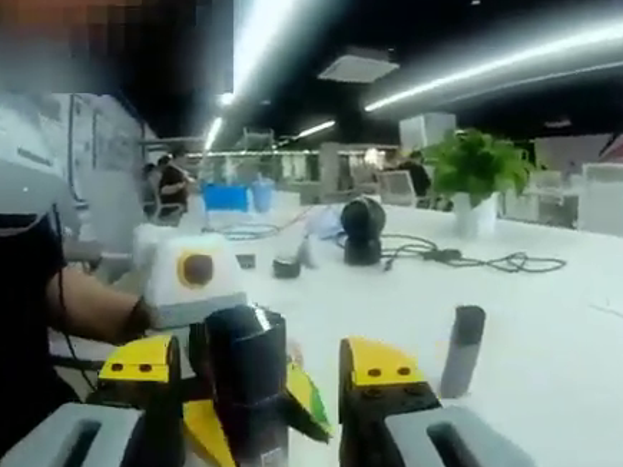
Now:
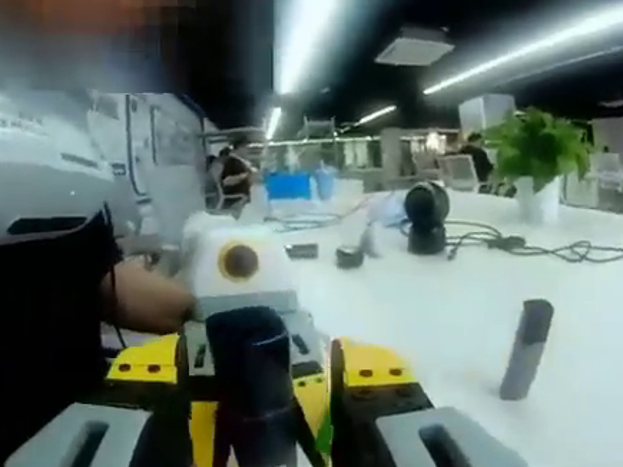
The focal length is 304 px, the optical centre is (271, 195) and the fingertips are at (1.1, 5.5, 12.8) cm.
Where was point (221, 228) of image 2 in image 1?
[178, 237]
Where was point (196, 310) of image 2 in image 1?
[153, 317]
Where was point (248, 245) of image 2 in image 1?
[204, 254]
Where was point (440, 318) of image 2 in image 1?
[376, 325]
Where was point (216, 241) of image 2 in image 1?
[174, 249]
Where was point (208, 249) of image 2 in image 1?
[167, 258]
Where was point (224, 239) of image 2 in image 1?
[181, 248]
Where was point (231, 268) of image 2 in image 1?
[188, 276]
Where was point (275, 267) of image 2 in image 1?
[229, 275]
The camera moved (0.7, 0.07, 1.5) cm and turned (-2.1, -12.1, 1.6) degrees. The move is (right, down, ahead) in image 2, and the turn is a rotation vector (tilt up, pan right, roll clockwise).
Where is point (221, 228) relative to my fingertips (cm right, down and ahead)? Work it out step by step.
In image 1: (178, 237)
Lens distortion: too large to triangulate
Depth by eye: about 21.0 cm
Right of the camera = (x - centre x) * depth / focal length = (221 - 271) * 21.0 / 304 = -3.5 cm
Down from the camera = (y - centre y) * depth / focal length = (228 - 195) * 21.0 / 304 = 2.3 cm
Offset = (right, down, depth) - fingertips = (-3.5, 2.3, 21.0) - (1.1, 5.5, 12.8) = (-4.6, -3.2, 8.2) cm
Would the fingertips close on that exact spot? no
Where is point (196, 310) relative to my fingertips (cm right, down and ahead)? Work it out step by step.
In image 1: (153, 317)
Lens distortion: too large to triangulate
Depth by eye: about 20.3 cm
Right of the camera: about -5.4 cm
Down from the camera: about 8.2 cm
Offset = (right, down, depth) - fingertips = (-5.4, 8.2, 20.3) - (1.1, 5.5, 12.8) = (-6.5, 2.7, 7.5) cm
Would the fingertips close on that exact spot? no
